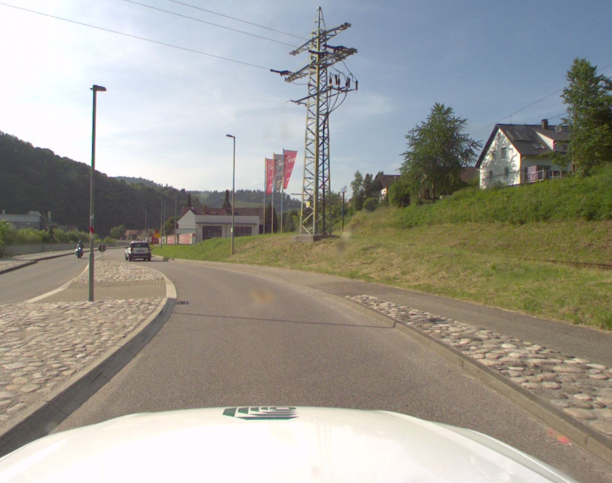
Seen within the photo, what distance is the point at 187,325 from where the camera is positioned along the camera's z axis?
24.6ft

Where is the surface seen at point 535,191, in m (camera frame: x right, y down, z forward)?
(18.21, -4.03, 38.70)

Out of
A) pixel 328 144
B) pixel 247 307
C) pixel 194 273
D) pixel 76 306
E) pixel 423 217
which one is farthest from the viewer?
pixel 423 217

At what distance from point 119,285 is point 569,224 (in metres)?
28.2

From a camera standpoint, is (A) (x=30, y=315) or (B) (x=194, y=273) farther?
(B) (x=194, y=273)

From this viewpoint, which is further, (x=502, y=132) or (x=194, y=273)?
(x=502, y=132)

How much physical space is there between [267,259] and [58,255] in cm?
3166

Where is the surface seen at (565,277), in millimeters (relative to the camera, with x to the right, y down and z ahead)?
(5313, 742, 10073)

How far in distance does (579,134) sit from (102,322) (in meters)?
42.4

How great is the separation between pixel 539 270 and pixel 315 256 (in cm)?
1218

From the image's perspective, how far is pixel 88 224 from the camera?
9405 millimetres

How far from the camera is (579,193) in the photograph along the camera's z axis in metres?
32.9

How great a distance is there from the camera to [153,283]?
47.1 ft

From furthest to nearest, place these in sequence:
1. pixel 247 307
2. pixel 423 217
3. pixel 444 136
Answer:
1. pixel 444 136
2. pixel 423 217
3. pixel 247 307

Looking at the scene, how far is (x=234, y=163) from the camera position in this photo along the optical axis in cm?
2999

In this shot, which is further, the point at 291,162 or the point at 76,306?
the point at 291,162

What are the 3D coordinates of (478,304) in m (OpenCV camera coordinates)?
(3.37, 1.25, 9.45)

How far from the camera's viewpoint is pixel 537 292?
9361mm

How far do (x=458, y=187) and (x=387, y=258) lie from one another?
181ft

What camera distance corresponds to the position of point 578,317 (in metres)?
7.87

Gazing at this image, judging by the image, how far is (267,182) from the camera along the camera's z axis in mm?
40351

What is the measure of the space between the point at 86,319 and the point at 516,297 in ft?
26.8

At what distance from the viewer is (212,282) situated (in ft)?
49.7
